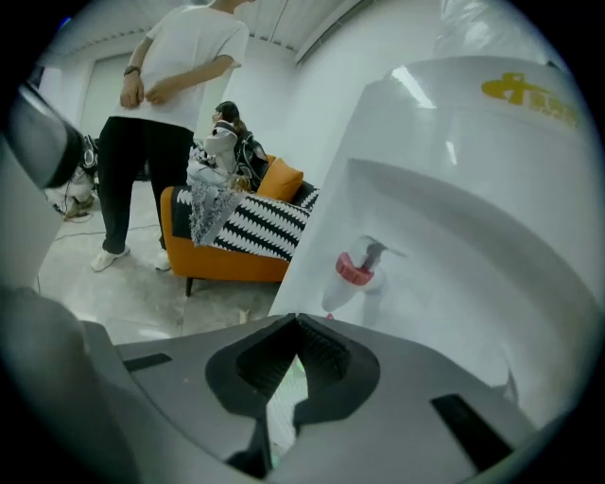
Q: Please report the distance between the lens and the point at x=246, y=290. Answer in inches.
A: 32.8 inches
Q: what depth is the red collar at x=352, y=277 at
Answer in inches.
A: 3.1 inches
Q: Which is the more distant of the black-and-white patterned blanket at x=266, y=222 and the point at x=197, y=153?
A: the point at x=197, y=153
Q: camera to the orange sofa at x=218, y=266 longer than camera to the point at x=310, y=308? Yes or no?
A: yes
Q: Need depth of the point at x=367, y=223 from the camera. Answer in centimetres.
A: 12.6 centimetres
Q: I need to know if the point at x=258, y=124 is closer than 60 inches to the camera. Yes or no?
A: no
